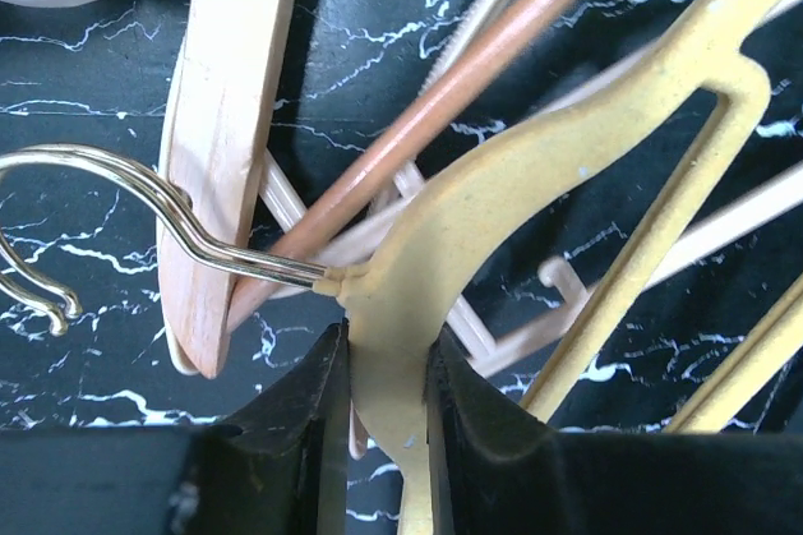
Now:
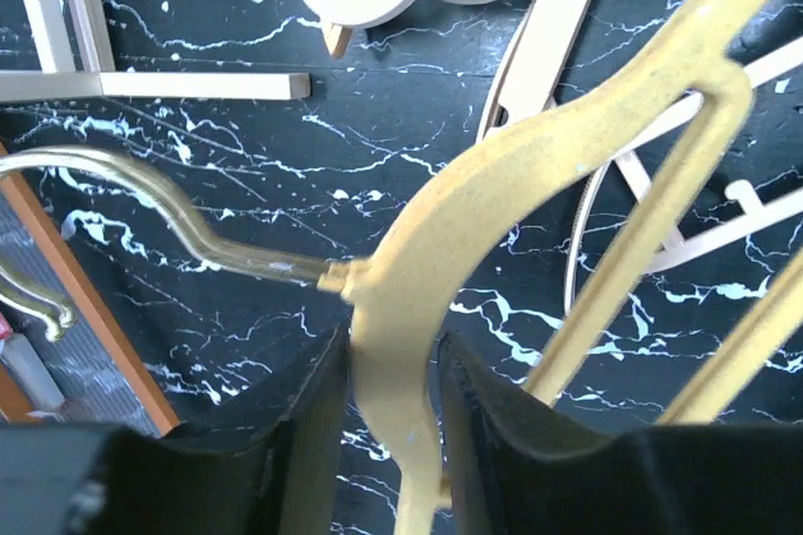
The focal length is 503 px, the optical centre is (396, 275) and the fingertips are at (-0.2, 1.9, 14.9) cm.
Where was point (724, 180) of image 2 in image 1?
[539, 259]
